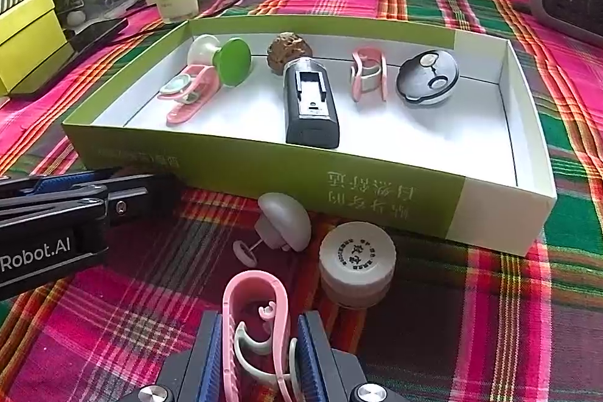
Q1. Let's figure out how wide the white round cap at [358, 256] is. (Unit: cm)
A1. 2.6 cm

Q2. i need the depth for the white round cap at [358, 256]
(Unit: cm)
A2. 12.4 cm

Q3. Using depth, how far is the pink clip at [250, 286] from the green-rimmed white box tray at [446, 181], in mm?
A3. 77 mm

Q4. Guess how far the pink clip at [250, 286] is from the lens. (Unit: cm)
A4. 12.3 cm

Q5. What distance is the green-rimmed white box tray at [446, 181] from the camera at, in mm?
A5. 118 mm

